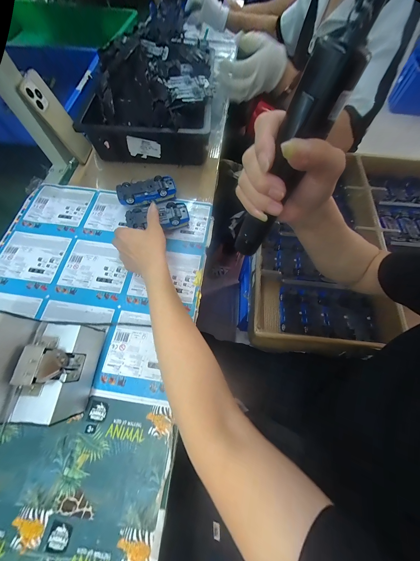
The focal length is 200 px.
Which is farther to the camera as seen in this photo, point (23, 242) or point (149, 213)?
point (23, 242)

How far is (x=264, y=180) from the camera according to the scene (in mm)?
178

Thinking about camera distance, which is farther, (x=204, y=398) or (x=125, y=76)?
(x=125, y=76)

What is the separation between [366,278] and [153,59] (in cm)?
70.9

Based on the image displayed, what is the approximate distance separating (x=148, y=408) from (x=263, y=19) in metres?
1.226

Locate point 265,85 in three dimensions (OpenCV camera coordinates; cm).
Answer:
(14.4, -50.2, 50.4)

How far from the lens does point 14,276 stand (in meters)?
0.403

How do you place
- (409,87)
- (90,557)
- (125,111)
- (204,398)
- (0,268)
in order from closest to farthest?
1. (204,398)
2. (90,557)
3. (0,268)
4. (125,111)
5. (409,87)

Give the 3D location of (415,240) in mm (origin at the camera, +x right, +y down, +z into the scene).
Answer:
(575, -111, 547)

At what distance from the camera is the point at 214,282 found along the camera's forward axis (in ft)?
4.005

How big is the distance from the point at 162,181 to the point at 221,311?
889mm

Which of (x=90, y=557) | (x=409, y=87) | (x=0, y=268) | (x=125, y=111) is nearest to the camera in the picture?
(x=90, y=557)

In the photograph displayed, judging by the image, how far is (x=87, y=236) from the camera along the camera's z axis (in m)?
0.443

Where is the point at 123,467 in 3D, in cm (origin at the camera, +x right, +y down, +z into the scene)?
(-12.8, 27.5, 28.8)

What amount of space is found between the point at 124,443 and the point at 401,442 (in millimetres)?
402

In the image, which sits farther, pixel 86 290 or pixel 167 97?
pixel 167 97

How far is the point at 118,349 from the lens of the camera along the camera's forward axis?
351 mm

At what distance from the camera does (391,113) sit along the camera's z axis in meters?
1.347

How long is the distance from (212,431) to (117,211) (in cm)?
47.6

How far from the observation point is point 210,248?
1129 millimetres

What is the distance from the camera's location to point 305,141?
14.2 cm

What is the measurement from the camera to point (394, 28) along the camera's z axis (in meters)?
0.346

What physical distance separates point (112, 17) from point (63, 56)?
40.2 cm
